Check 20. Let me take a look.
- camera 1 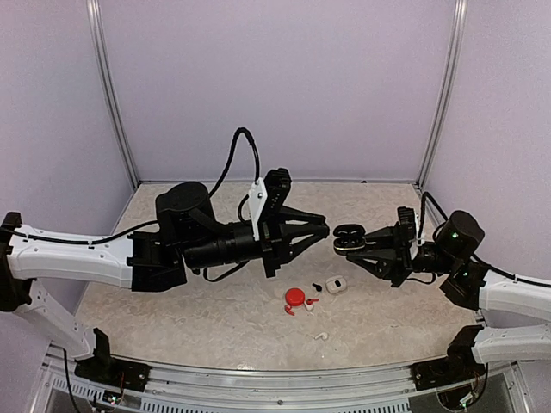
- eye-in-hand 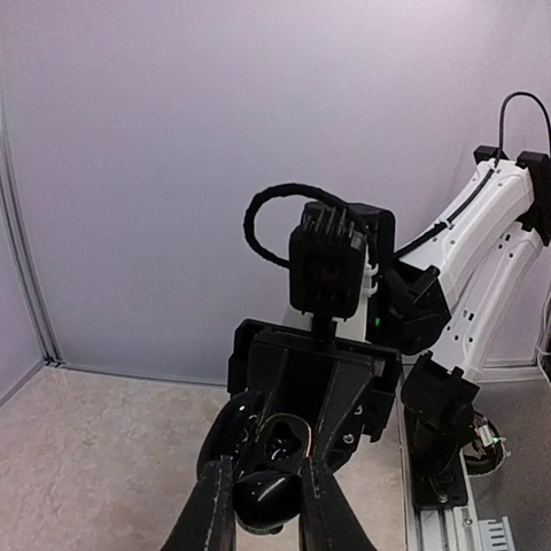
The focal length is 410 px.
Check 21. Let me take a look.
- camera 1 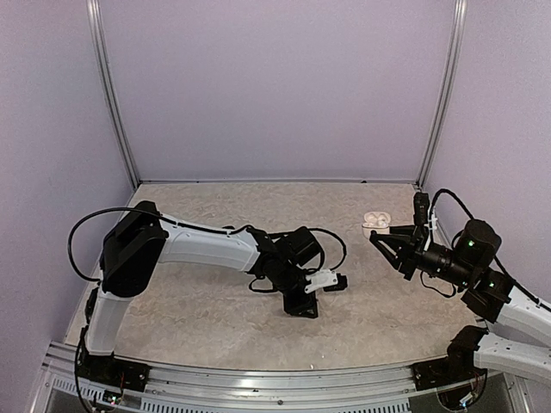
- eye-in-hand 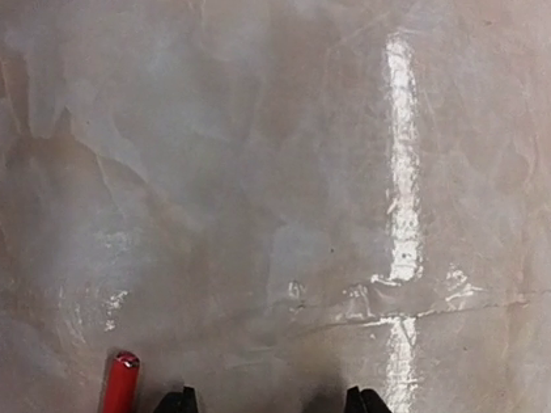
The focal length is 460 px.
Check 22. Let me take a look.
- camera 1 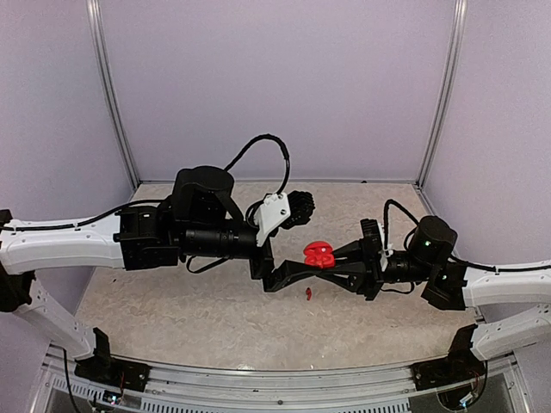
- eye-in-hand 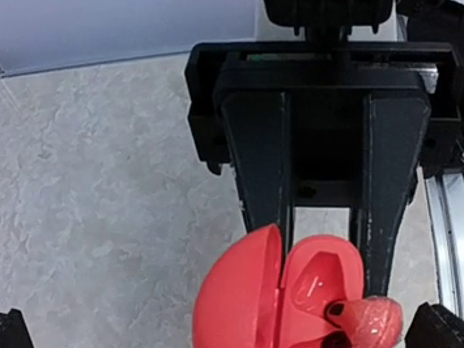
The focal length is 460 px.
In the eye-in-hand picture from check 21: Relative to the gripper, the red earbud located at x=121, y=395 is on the left.
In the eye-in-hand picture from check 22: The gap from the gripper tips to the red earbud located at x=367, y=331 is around 3.3 centimetres.
